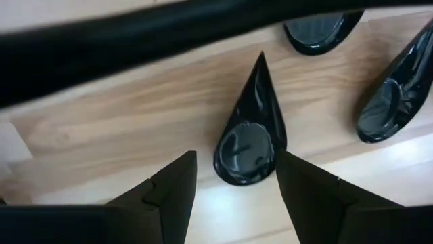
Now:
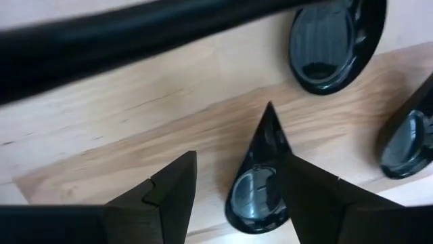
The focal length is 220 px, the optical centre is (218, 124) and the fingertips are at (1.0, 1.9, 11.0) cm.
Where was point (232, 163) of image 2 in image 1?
[221, 118]
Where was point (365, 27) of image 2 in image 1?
out of view
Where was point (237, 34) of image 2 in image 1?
out of view
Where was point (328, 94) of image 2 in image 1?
[316, 55]
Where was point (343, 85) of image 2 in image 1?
[331, 46]
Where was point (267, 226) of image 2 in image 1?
[252, 178]
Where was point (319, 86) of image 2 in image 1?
[308, 46]
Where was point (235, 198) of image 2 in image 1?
[222, 151]
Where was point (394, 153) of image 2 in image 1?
[370, 118]
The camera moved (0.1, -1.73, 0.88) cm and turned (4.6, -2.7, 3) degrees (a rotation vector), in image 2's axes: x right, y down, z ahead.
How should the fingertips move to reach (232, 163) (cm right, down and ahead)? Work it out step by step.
In image 1: (221, 118)
Lens distortion: small
Without the rotation = (221, 118) rotated by (-4.6, 2.7, -3) degrees = (232, 135)
Disparity in y = 135 - 163 = -28 px
Pixels from centre = 135 - 124 = 11 px
Depth = (focal length × move down - pixels from centre × move ahead) / disparity = (220 × (-1.73) - 11 × 0.88) / (-28) = (-380.6 - 9.68) / (-28) = -390.28 / (-28) = 13.9 cm
Right of the camera = (x - centre x) × depth / focal length = (232 - 218) × 13.9 / 220 = 0.9 cm
Down from the camera = (y - centre y) × depth / focal length = (163 - 124) × 13.9 / 220 = 2.5 cm
Offset = (right, down, depth) - fingertips = (0.9, 2.5, 13.9) - (1.0, 1.9, 11.0) = (-0.1, 0.6, 2.9) cm
Between the fingers? no
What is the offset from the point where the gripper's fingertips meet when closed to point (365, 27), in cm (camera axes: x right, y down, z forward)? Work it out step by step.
In image 1: out of view, so can't triangulate
Depth by eye ≈ 11.3 cm
Right of the camera ≈ 7.7 cm
Down from the camera ≈ -5.0 cm
Offset = (right, down, depth) - fingertips = (7.7, -5.0, 11.3) - (1.0, 1.9, 11.0) = (6.7, -6.9, 0.3) cm
Between the fingers? no
